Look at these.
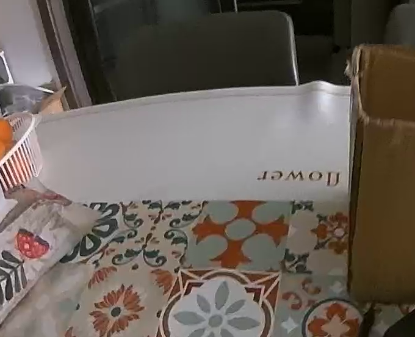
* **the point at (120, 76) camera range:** 0.78 m
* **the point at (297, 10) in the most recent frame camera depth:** 3.05 m
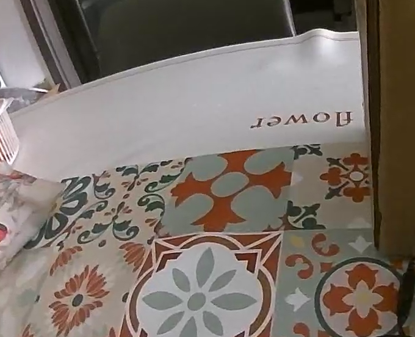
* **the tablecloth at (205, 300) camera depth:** 0.20 m
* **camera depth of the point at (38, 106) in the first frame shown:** 1.68 m
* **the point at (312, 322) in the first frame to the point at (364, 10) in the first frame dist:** 1.52 m
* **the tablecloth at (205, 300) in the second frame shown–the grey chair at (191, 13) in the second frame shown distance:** 0.54 m
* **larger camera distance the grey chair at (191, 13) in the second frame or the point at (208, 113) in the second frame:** the grey chair at (191, 13) in the second frame
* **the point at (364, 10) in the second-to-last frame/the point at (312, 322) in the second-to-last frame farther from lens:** the point at (364, 10) in the second-to-last frame
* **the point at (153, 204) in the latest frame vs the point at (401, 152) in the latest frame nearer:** the point at (401, 152) in the latest frame
